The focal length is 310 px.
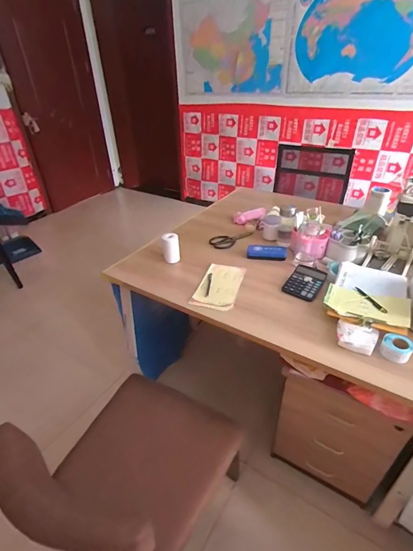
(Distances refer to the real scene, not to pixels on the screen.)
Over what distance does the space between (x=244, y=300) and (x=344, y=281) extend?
0.341 metres

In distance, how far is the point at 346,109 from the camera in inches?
89.30

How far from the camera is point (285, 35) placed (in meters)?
2.259

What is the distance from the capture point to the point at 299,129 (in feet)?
8.220

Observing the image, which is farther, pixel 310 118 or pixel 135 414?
pixel 310 118

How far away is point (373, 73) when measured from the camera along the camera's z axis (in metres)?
2.083

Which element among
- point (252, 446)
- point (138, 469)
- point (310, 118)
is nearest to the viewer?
point (138, 469)

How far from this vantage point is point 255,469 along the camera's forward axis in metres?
1.230

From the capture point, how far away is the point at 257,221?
1433 millimetres

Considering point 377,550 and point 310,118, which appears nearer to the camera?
point 377,550

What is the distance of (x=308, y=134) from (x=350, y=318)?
2.061 metres

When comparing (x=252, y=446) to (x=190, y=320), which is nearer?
(x=252, y=446)

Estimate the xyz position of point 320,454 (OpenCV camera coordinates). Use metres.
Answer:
(0.402, 0.634, 1.064)

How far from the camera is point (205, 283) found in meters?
1.095

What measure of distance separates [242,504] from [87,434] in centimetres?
65.9

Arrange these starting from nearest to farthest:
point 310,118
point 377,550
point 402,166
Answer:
point 377,550 < point 402,166 < point 310,118

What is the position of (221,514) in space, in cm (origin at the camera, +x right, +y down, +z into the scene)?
(5.7, 89.3, 112.0)

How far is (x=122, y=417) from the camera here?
1018 mm

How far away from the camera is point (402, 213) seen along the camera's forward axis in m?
1.126

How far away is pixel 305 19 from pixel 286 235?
1.798 metres

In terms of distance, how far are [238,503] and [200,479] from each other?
1.447ft

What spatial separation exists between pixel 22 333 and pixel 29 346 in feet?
0.295

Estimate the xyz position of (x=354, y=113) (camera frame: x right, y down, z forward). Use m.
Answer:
(1.075, -1.171, 2.262)
